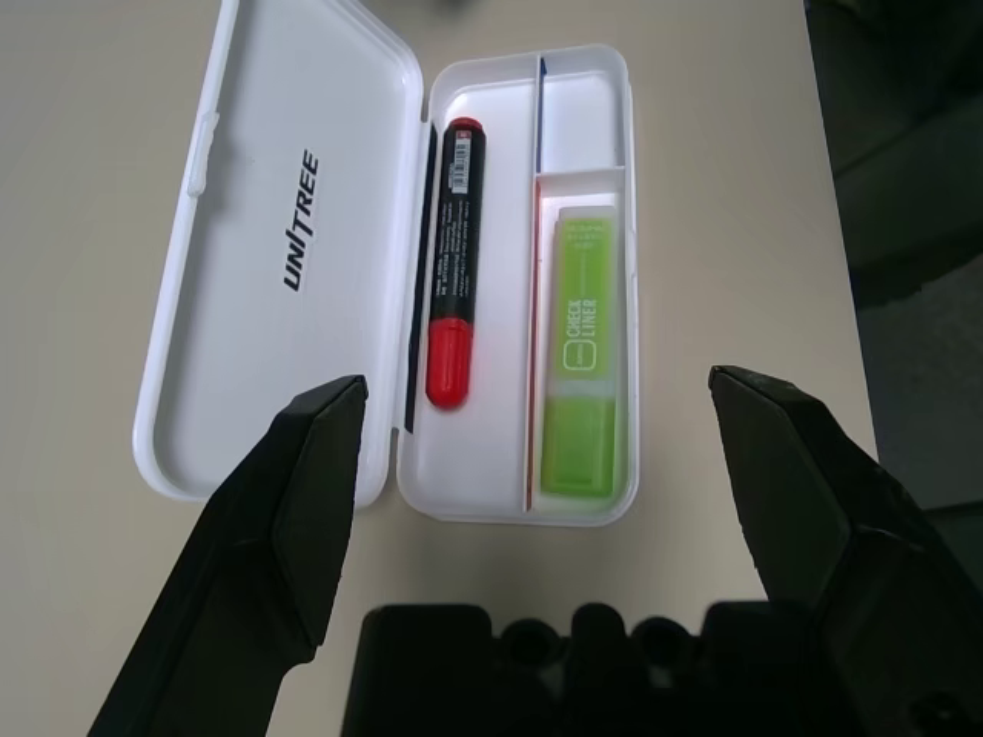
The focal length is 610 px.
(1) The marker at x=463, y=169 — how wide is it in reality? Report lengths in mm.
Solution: About 18 millimetres
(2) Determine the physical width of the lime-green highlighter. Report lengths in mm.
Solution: About 26 millimetres
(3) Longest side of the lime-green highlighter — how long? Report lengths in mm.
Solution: About 114 millimetres
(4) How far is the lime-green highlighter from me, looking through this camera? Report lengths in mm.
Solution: About 229 millimetres
